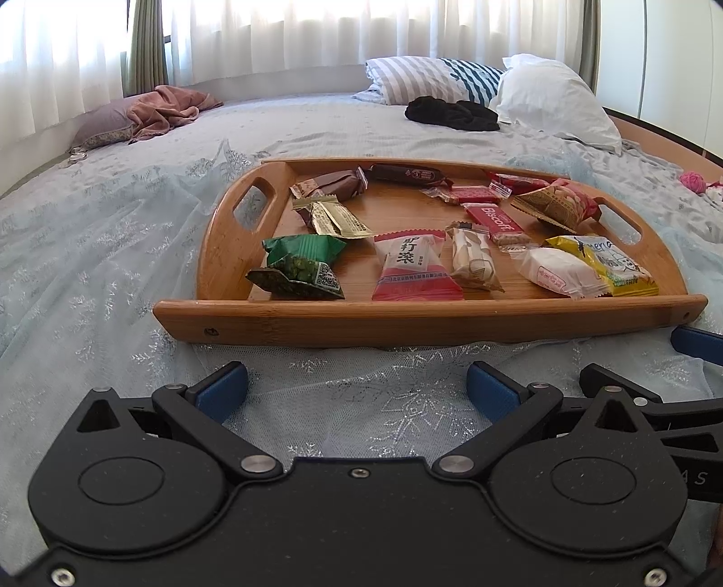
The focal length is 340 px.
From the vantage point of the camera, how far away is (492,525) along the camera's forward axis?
0.041 metres

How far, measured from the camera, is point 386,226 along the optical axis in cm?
25.3

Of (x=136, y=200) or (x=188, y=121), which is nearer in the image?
(x=136, y=200)

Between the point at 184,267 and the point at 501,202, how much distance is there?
0.280 m

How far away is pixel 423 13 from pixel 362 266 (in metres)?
1.647

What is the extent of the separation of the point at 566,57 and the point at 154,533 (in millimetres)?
2145

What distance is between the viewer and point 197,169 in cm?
30.5

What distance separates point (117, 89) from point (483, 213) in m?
1.547

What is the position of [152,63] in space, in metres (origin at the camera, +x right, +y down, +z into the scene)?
(-0.958, -1.024, 1.084)

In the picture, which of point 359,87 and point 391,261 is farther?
point 359,87

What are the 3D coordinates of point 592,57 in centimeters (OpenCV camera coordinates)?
(126.0, -123.2, 117.6)

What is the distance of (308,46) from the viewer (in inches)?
50.76

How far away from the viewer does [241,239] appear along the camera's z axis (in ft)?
0.679

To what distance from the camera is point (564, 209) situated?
0.781 ft

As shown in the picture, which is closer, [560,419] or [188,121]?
[560,419]

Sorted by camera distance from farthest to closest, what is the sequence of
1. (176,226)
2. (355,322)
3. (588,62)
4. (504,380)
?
(588,62) > (176,226) > (355,322) > (504,380)

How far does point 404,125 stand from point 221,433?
76.0cm

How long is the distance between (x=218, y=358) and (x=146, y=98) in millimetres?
1284

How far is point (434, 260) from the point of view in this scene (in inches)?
6.81

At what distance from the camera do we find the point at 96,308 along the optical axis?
0.177 m

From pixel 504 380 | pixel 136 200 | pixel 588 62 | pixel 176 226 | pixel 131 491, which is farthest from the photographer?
pixel 588 62

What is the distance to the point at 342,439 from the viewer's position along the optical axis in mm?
121

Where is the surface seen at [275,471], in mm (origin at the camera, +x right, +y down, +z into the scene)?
(-17, 36, 57)
